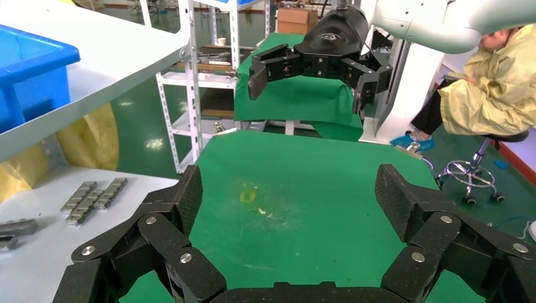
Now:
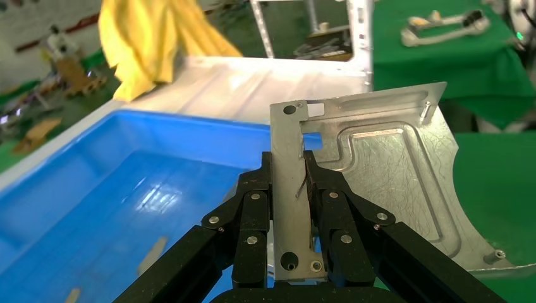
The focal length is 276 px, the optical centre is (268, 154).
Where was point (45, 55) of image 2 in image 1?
out of view
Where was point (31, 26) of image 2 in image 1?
out of view
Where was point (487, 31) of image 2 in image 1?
hidden
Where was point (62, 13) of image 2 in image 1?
out of view
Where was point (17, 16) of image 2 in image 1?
out of view
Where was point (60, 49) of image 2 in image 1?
out of view
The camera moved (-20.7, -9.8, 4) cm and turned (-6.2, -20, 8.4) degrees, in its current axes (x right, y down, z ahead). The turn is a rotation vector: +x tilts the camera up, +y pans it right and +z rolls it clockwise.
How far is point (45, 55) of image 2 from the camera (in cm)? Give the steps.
Match in image 1: out of view, so can't triangulate
Depth: about 348.4 cm
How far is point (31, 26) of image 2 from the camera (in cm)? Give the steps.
Match in image 1: out of view, so can't triangulate
Depth: about 333.6 cm
